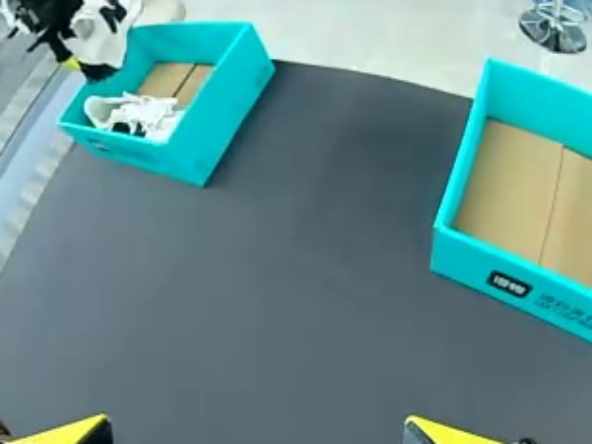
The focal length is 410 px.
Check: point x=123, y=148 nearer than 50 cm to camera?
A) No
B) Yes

A)

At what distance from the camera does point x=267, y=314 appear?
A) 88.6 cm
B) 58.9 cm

B)

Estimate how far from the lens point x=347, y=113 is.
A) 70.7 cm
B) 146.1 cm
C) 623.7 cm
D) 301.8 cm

A)

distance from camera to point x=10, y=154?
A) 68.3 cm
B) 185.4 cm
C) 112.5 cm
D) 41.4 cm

C)

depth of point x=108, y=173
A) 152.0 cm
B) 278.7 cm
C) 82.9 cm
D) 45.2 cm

C)

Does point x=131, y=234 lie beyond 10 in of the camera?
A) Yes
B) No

A)

